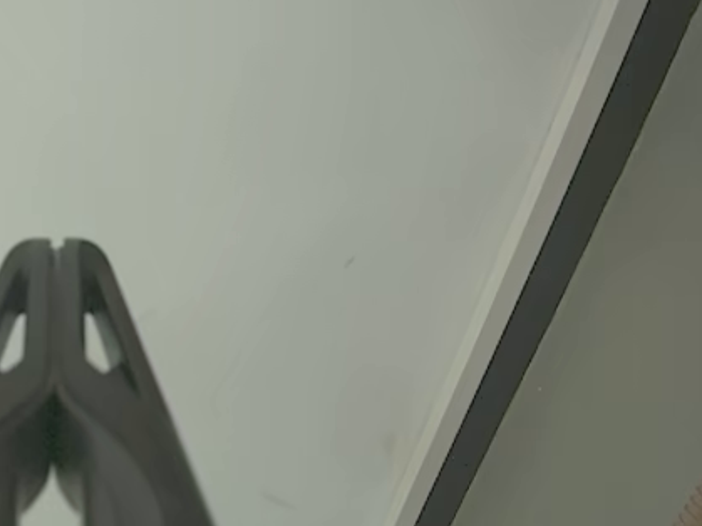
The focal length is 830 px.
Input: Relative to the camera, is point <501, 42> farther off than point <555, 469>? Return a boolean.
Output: false
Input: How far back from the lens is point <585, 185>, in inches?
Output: approx. 28.4 inches
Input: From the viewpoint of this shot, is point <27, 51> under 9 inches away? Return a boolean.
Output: false
